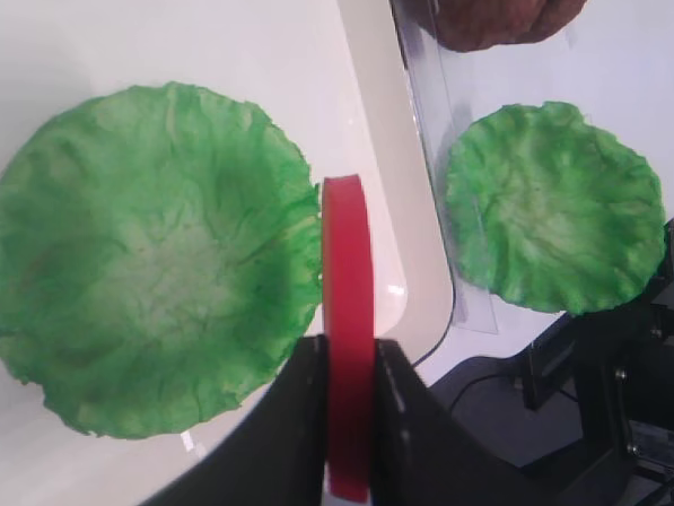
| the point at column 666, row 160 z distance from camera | 517 mm |
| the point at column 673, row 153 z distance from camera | 526 mm |
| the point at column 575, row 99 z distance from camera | 410 mm |
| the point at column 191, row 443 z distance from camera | 225 mm |
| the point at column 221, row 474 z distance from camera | 71 mm |
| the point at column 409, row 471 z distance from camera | 71 mm |
